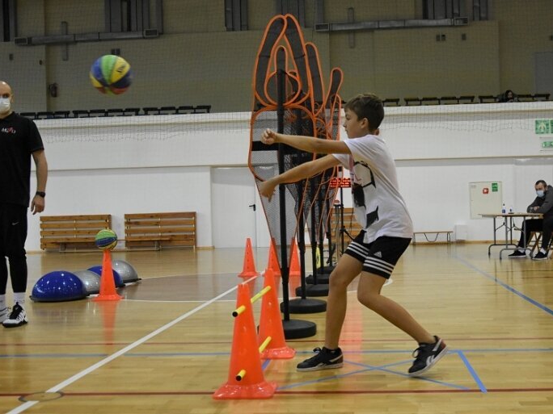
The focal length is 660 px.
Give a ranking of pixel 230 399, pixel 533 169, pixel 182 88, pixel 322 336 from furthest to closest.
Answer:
pixel 182 88
pixel 533 169
pixel 322 336
pixel 230 399

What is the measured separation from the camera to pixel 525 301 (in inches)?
258

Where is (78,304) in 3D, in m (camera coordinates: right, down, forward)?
(-2.18, 1.07, 7.26)

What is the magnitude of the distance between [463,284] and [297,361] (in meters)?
4.73

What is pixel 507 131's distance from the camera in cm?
1834

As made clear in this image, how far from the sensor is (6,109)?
18.2ft

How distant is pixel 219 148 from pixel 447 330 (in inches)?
576

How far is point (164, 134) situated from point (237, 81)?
3727 millimetres

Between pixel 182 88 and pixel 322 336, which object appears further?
pixel 182 88

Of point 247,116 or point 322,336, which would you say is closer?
point 322,336

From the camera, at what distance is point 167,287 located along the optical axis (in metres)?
8.82

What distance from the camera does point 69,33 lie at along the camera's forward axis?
22.9m

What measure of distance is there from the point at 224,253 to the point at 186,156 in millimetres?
4005

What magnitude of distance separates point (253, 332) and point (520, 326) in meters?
2.68

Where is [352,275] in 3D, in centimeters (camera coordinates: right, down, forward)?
(42, 38, 367)

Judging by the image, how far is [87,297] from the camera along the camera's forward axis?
7.81m

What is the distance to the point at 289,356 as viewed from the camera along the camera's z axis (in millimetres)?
4179

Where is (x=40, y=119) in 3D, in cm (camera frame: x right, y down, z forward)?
(-698, -259, 1958)

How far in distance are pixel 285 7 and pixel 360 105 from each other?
19229 millimetres

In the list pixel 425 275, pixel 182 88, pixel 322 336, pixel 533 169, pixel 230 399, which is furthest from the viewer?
pixel 182 88

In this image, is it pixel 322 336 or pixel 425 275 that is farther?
pixel 425 275

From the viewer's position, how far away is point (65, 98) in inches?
891

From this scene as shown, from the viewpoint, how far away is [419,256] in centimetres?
1370
